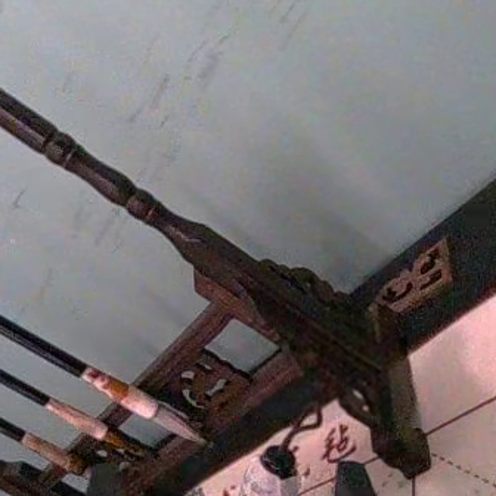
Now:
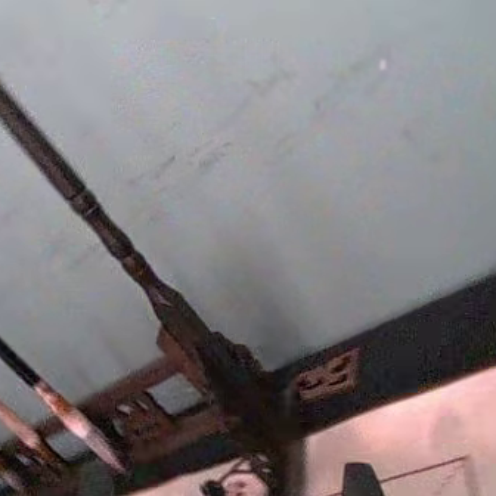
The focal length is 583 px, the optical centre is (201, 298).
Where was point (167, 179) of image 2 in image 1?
[168, 104]
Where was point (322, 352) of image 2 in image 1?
[409, 249]
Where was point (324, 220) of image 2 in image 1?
[364, 95]
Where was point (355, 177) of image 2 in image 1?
[388, 28]
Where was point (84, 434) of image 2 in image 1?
[151, 413]
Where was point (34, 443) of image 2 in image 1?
[104, 435]
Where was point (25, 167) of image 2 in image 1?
[17, 141]
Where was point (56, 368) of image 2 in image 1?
[122, 348]
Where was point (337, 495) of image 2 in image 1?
[460, 417]
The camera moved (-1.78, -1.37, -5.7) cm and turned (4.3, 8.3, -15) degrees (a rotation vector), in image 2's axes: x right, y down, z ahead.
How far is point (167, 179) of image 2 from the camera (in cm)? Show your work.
Same point in image 1: (168, 104)
Lens distortion: small
Without the rotation = (168, 104) rotated by (-4.3, -8.3, 15) degrees = (130, 136)
Disparity in y = 136 - 179 = -43 px
Pixels from centre = 136 - 298 = -162 px
Depth = (focal length · move down - pixels from centre · move ahead) / disparity = (583 · (-1.37) - (-162) · (-5.7)) / (-43) = (-798.71 - 923.4) / (-43) = -1722.11 / (-43) = 40.0 cm
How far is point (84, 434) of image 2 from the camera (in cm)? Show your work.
Same point in image 1: (151, 413)
Lens distortion: small
Without the rotation = (151, 413) rotated by (-4.3, -8.3, 15) degrees = (28, 434)
Disparity in x = 28 - 84 = -56 px
Pixels from centre = 28 - 201 = -173 px
Depth = (focal length · move right - pixels from centre · move ahead) / disparity = (583 · (-1.78) - (-173) · (-5.7)) / (-56) = (-1037.74 - 986.1) / (-56) = -2023.84 / (-56) = 36.1 cm
